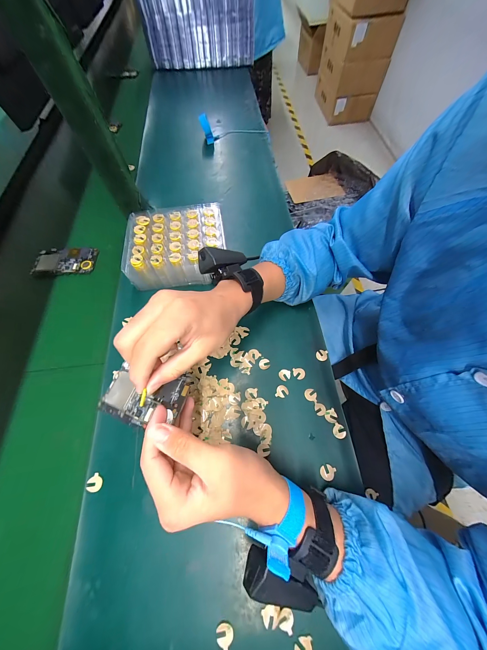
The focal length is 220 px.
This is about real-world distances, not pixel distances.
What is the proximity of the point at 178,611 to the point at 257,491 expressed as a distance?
195mm

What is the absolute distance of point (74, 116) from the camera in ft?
0.995

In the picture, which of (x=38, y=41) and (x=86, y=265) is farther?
(x=86, y=265)

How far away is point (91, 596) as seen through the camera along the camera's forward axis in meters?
0.236

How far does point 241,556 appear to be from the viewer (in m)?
0.250

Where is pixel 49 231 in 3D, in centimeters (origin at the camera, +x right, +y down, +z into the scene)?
(-74.4, -35.7, 82.7)

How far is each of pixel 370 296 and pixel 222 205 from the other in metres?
0.416

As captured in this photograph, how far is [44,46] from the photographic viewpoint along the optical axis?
0.242m

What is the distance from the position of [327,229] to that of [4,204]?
3.259 ft

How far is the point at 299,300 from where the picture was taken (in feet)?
1.138

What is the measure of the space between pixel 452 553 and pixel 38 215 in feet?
4.123

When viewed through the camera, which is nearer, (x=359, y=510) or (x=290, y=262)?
(x=359, y=510)

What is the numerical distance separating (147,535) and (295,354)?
30.2 cm

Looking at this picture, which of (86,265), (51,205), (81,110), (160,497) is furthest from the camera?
(51,205)

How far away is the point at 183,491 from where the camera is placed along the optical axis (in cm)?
18.0

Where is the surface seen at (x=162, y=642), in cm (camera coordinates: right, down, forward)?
(-8.6, 33.6, 22.9)

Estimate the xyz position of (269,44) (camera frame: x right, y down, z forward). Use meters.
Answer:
(0.175, -1.895, 1.459)

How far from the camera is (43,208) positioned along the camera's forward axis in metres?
0.762

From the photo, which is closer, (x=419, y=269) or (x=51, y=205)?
(x=419, y=269)

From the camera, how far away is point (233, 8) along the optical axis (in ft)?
2.513

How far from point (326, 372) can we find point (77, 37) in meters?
1.513

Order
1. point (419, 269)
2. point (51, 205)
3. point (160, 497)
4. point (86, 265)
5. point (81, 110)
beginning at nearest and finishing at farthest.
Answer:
point (160, 497) < point (419, 269) < point (81, 110) < point (86, 265) < point (51, 205)

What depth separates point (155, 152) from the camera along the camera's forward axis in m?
0.555
